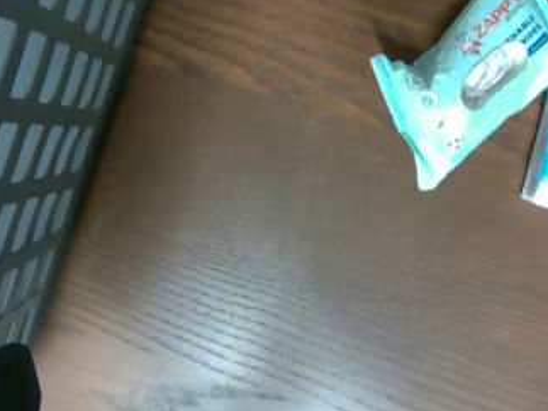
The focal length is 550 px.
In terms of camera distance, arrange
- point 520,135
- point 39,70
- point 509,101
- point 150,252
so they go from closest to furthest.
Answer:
point 39,70, point 509,101, point 520,135, point 150,252

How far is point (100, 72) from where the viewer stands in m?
0.289

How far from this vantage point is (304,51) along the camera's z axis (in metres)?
0.338

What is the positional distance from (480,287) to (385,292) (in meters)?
0.058

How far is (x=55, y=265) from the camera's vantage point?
0.346 metres

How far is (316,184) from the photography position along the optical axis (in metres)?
0.343

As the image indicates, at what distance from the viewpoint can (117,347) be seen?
0.367 m

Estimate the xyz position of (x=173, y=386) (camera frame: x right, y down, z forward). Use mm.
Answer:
(-65, 117, 365)

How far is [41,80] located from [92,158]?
0.109 meters

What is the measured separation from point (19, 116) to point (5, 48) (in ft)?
0.117

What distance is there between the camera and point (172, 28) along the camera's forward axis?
346 millimetres

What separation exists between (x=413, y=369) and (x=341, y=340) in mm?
48

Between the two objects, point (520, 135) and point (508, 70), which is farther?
point (520, 135)

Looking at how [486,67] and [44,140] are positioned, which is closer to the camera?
[44,140]

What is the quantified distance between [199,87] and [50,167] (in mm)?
112

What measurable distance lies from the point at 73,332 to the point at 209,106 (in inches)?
6.81

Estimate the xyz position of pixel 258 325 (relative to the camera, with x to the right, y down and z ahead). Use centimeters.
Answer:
(-0.9, 7.6, 35.5)

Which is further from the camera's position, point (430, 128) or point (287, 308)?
point (287, 308)

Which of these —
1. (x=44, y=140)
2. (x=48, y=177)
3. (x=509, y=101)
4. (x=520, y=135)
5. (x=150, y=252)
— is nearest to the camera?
(x=44, y=140)

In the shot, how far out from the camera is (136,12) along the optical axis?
31.1 centimetres

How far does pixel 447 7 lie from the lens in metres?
0.325

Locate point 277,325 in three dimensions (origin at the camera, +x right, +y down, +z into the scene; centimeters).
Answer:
(0.2, 7.5, 35.4)

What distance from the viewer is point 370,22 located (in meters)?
0.331
